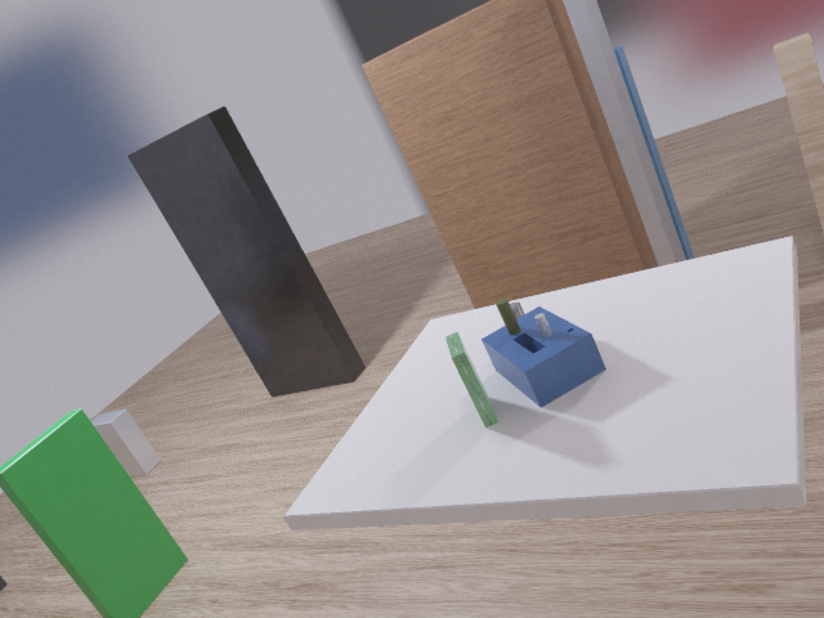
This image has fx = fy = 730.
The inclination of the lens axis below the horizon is 19 deg.
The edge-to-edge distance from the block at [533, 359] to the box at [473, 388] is 4 centimeters.
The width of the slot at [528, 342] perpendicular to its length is 2 centimeters.
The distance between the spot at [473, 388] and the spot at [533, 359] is 10 centimeters.
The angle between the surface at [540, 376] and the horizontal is 90 deg.
